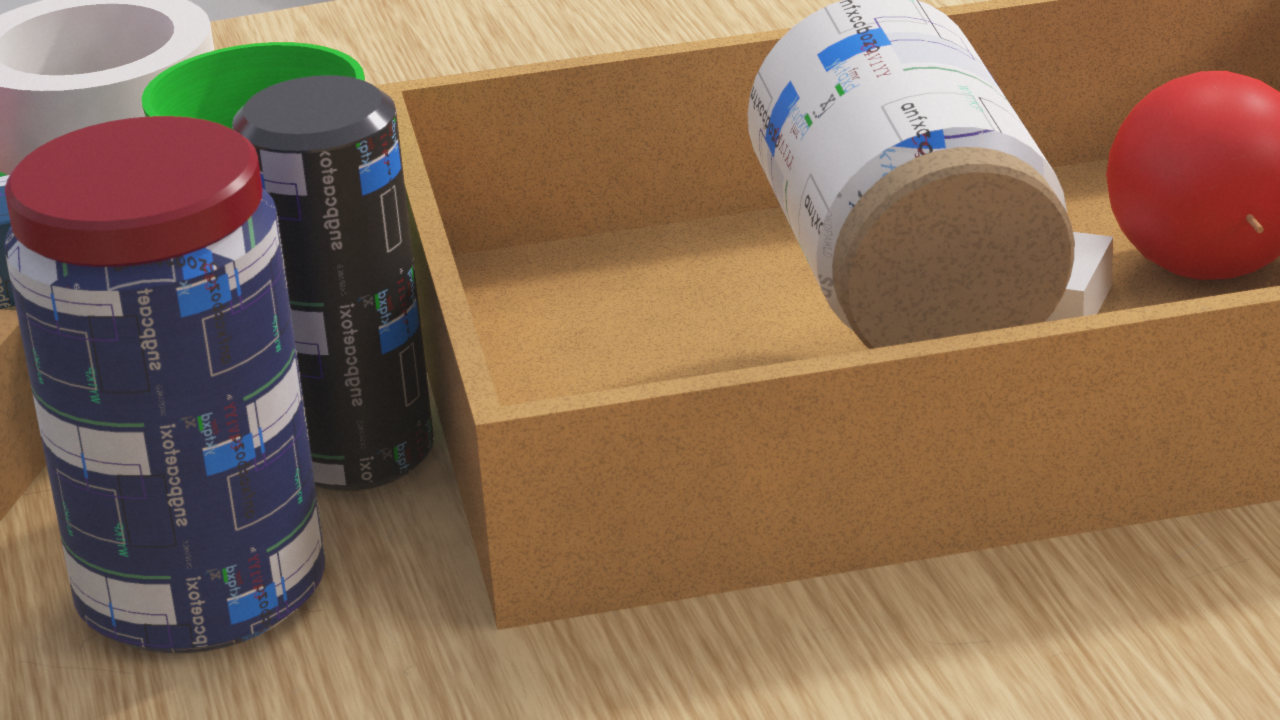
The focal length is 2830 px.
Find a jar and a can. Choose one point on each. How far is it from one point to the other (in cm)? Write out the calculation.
Jar: pixel (165, 381), depth: about 83.0 cm
Can: pixel (346, 273), depth: about 91.7 cm
Offset in the image plane: about 5.6 cm
Depth offset = 91.7 - 83.0 = 8.7 cm
Straight-line distance = sqrt(offset in the image plane^2 + depth offset^2) = sqrt(5.6^2 + 8.7^2) = 10.3 cm
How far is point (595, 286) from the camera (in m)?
1.072
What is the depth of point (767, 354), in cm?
101.9
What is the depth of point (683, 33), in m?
1.285
